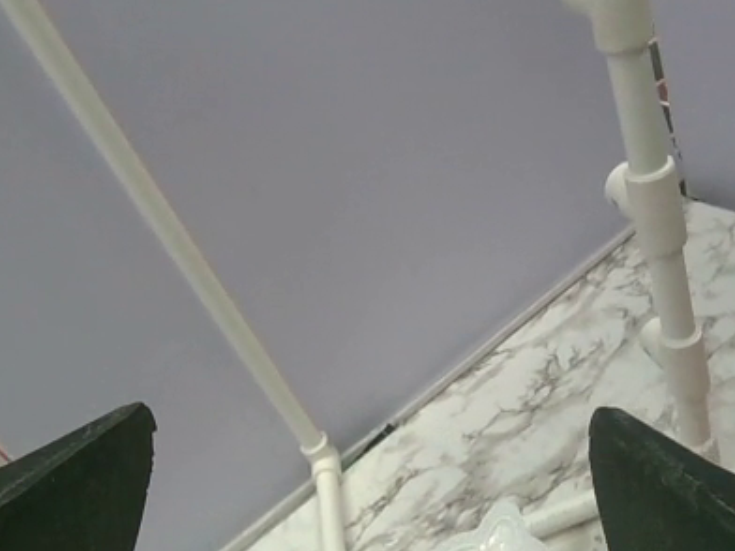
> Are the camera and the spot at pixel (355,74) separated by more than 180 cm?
no
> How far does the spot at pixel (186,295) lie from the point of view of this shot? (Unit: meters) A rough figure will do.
0.73 m
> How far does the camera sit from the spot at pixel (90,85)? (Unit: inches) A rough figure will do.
24 in
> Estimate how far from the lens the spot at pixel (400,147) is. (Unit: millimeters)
794 mm
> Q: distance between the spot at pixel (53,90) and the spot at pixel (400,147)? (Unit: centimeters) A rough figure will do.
34 cm
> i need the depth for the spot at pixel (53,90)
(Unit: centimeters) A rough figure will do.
62 cm
